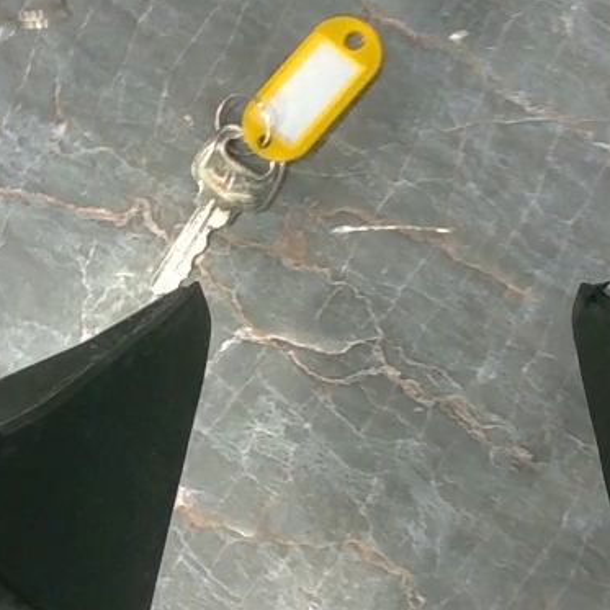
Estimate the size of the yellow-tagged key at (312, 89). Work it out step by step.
True size ~ 4.9 cm
Edge pixels: (255, 152), (370, 27)
Size in pixels = sqrt((370 - 255)**2 + (152 - 27)**2) = 170 px
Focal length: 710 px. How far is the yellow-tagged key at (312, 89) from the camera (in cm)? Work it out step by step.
Depth = focal length * true size / size in pixels = 710 * 4.9 / 170 = 20.5 cm
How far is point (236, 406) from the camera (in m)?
0.200
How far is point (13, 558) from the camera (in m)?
0.073
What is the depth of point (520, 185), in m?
0.201
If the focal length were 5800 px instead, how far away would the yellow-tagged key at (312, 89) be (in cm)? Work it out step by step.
Depth = focal length * true size / size in pixels = 5800 * 4.9 / 170 = 167.2 cm
